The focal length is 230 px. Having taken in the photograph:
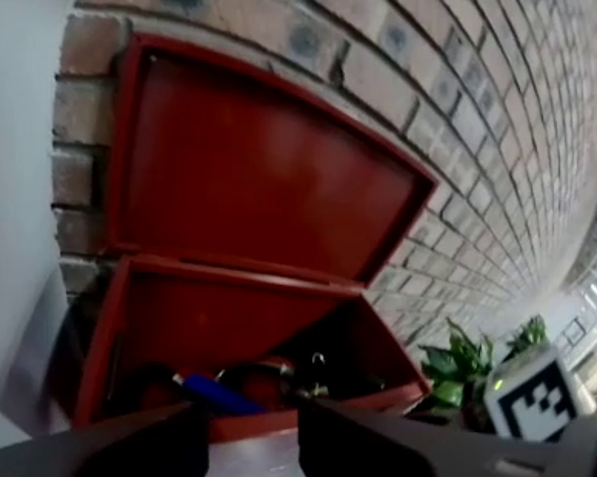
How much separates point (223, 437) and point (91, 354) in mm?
104

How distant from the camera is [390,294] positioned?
522 millimetres

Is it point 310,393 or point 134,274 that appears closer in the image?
point 134,274

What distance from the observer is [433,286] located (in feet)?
1.973

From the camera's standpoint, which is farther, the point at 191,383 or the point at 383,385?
the point at 383,385

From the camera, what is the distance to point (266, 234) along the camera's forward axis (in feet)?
0.887

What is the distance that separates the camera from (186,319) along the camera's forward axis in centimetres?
26.8

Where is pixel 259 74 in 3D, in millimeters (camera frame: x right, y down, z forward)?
(-27, -137, 179)

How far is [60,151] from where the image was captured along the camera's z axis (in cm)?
14.5

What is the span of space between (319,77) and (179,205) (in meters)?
0.189

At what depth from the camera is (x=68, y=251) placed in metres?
0.186

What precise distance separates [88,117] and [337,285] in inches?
13.97

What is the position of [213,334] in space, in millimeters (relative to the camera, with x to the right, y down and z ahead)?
(-122, 138, 300)

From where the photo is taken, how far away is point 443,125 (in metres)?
0.318

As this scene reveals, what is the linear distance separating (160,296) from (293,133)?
231 millimetres

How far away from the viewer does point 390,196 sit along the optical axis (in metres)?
0.314

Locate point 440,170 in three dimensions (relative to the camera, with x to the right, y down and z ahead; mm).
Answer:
(230, -116, 365)

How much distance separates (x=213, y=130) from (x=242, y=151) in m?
0.034

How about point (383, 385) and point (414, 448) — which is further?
point (383, 385)

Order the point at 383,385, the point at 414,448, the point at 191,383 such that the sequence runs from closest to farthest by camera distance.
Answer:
1. the point at 414,448
2. the point at 191,383
3. the point at 383,385

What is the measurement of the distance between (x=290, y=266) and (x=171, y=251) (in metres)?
0.149

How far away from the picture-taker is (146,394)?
21.7cm

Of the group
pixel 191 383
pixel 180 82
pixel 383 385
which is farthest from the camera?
pixel 383 385
